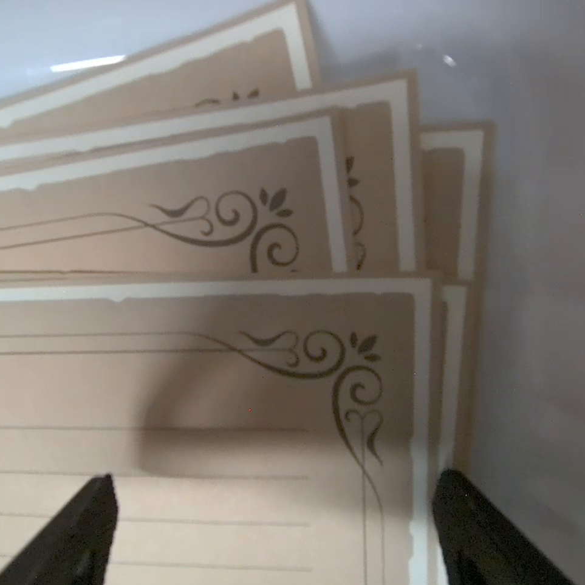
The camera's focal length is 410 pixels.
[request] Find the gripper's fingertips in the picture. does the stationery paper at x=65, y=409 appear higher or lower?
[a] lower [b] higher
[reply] [b]
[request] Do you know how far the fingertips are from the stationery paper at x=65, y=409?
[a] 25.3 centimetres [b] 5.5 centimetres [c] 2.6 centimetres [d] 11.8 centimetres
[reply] [b]
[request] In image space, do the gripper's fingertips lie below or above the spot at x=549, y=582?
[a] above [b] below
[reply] [a]
